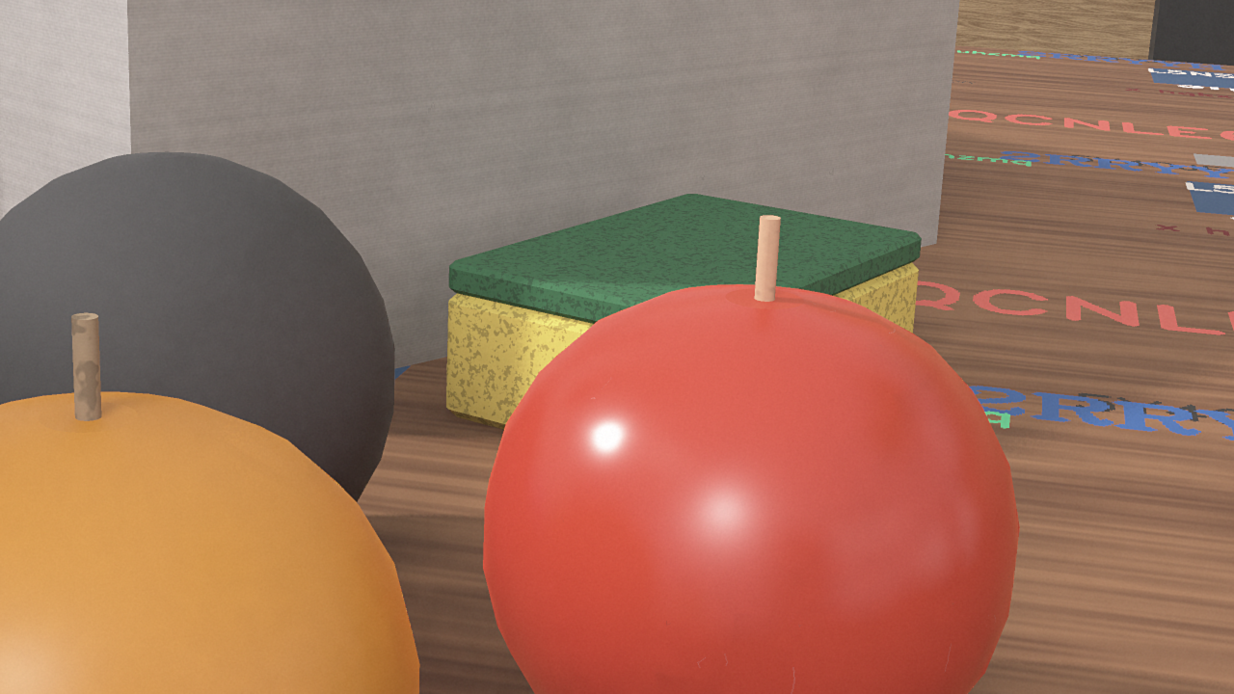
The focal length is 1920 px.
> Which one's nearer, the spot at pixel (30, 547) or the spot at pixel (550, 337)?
spot at pixel (30, 547)
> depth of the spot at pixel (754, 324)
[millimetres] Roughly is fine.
226
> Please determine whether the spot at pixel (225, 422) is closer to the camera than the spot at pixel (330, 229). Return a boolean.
true
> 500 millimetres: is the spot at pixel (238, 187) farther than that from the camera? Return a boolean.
false
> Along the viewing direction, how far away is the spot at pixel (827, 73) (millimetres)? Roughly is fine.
490
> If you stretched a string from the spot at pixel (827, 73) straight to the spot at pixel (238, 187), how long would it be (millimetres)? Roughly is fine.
248
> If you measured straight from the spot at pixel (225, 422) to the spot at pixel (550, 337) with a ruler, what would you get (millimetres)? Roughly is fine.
169
